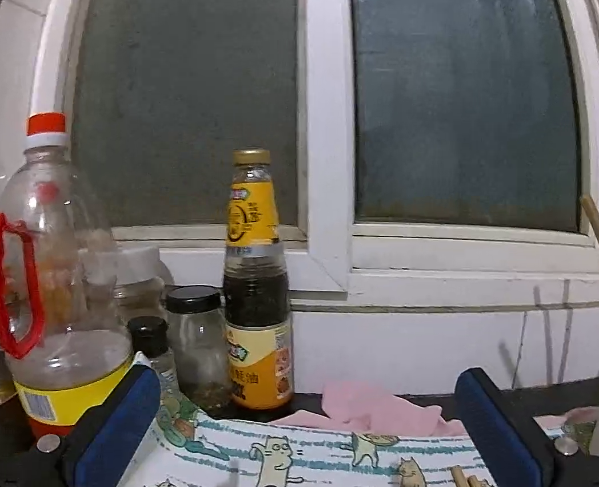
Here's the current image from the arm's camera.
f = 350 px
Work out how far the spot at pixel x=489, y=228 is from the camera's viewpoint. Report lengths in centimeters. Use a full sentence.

From the viewpoint of this photo, the spot at pixel x=489, y=228 is 39.1 cm away.

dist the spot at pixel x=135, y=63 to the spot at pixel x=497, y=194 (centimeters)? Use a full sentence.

Going straight from the spot at pixel x=135, y=63 to the spot at pixel x=497, y=194 covers 50.2 cm.

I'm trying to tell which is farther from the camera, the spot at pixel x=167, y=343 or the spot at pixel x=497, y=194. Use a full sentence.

Out of the spot at pixel x=167, y=343 and the spot at pixel x=497, y=194, the one further from the camera is the spot at pixel x=497, y=194.

